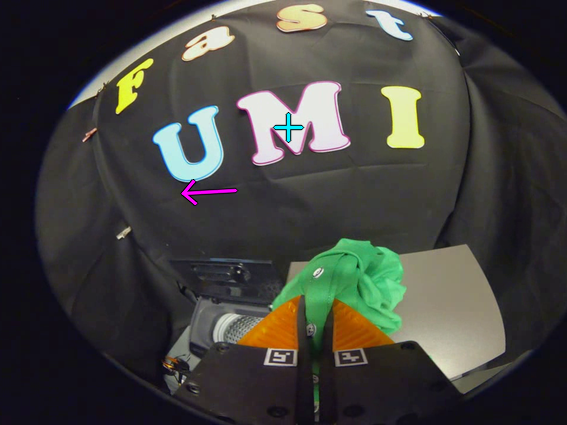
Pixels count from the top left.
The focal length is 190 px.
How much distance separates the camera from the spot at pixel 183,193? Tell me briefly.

I'd estimate 31.3 inches.

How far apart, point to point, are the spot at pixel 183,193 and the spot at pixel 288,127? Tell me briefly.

They're about 21.7 inches apart.

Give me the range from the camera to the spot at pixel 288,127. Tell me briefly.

24.3 inches.

